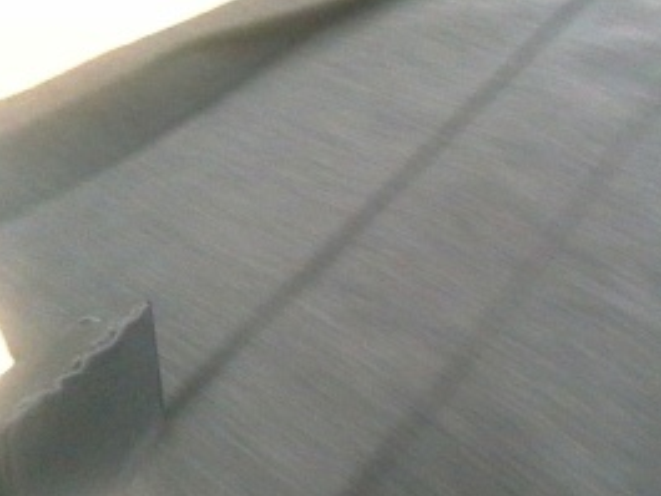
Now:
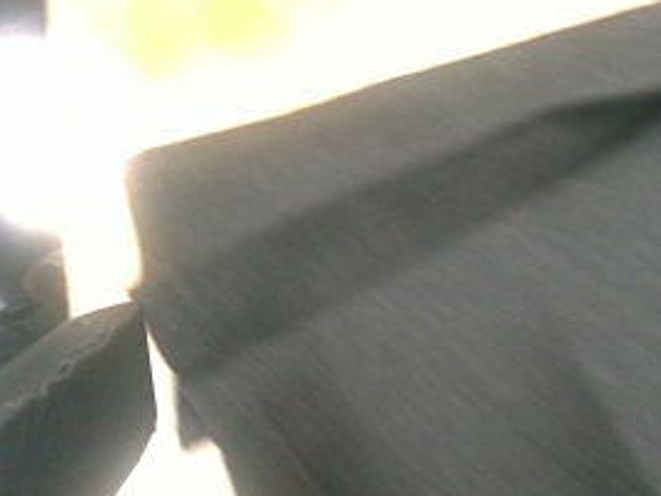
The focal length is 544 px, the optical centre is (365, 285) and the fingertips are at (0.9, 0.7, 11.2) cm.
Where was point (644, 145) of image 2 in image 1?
[281, 61]
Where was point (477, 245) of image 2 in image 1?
[164, 143]
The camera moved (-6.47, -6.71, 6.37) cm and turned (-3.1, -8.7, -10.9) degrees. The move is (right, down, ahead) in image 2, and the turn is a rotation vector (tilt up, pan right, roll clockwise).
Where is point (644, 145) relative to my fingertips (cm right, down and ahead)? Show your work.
In image 1: (281, 61)
Lens distortion: small
Without the rotation = (281, 61) rotated by (3.1, 8.7, 10.9) degrees = (410, 23)
Parallax in x = 410 − 644 = -234 px
Pixels from centre = 410 − 365 = 45 px
Depth = (focal length × move right − pixels from centre × move ahead) / parallax = (544 × (-6.47) − 45 × 6.37) / (-234) = (-3519.68 − 286.65) / (-234) = -3806.33 / (-234) = 16.3 cm
Right of the camera = (x − centre x) × depth / focal length = (644 − 365) × 16.3 / 544 = 8.4 cm
Down from the camera = (y − centre y) × depth / focal length = (145 − 285) × 16.3 / 544 = -4.2 cm
From the fingertips = (right, down, depth) − fingertips = (8.4, -4.2, 16.3) − (0.9, 0.7, 11.2) = (7.5, -4.9, 5.1) cm
Would the fingertips close on that exact spot? no
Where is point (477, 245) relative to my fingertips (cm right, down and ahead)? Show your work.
In image 1: (164, 143)
Lens distortion: small
Without the rotation = (164, 143) rotated by (3.1, 8.7, 10.9) degrees = (283, 90)
Parallax in x = 283 − 477 = -194 px
Pixels from centre = 283 − 365 = -82 px
Depth = (focal length × move right − pixels from centre × move ahead) / parallax = (544 × (-6.47) − (-82) × 6.37) / (-194) = (-3519.68 − (-522.34)) / (-194) = -2997.34 / (-194) = 15.5 cm
Right of the camera = (x − centre x) × depth / focal length = (477 − 365) × 15.5 / 544 = 3.2 cm
Down from the camera = (y − centre y) × depth / focal length = (245 − 285) × 15.5 / 544 = -1.1 cm
From the fingertips = (right, down, depth) − fingertips = (3.2, -1.1, 15.5) − (0.9, 0.7, 11.2) = (2.3, -1.8, 4.3) cm
Would the fingertips close on that exact spot? no
